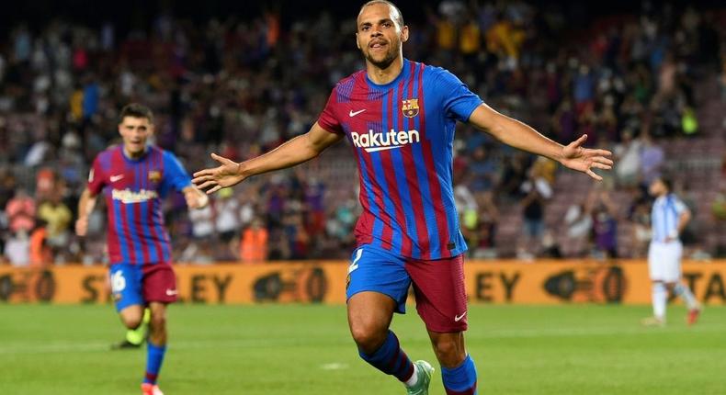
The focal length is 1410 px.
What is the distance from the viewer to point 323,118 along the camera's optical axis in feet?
27.8

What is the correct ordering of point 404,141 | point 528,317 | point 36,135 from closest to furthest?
1. point 404,141
2. point 528,317
3. point 36,135

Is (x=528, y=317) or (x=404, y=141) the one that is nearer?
(x=404, y=141)

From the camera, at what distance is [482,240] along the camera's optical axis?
2736 cm

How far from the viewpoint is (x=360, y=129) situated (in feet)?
26.7

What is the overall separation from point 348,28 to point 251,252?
30.2 feet

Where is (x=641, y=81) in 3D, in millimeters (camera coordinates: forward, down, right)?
(29328, -2416, 5797)

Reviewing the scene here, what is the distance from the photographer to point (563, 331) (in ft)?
60.4

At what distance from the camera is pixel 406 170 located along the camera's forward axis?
8.07 m

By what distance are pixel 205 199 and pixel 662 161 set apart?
17407 mm

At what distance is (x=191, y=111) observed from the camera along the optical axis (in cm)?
3416

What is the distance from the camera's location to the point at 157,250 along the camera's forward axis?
12.4m

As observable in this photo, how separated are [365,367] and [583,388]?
8.76 ft

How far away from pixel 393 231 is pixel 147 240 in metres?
4.64

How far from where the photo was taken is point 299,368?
13.7 meters

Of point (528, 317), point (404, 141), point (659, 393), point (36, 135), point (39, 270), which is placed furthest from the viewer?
point (36, 135)

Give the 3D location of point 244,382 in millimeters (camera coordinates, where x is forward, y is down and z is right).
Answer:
(12391, 1626, -1037)

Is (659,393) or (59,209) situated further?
(59,209)

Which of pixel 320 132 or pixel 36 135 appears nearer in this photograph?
pixel 320 132

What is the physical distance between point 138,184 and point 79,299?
54.4 feet

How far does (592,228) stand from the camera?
1050 inches

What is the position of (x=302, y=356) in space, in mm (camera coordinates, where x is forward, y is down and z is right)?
(15023, 1698, -641)

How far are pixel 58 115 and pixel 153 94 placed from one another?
2.52 meters
